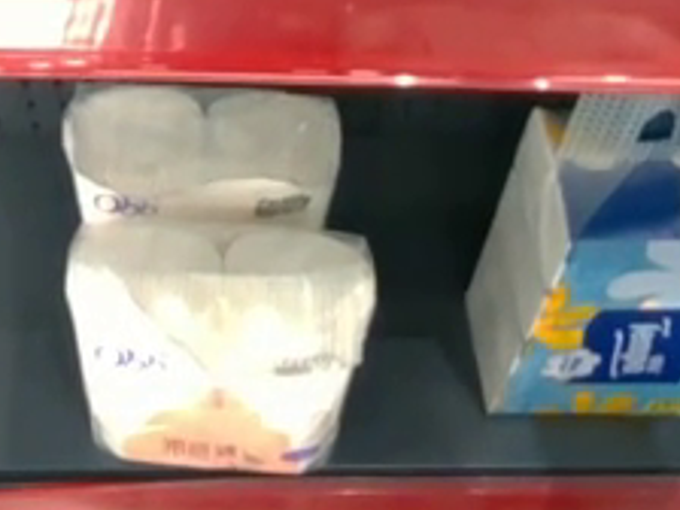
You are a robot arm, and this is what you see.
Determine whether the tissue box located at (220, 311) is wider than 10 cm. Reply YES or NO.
YES
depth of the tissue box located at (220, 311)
Looks like 547 mm.
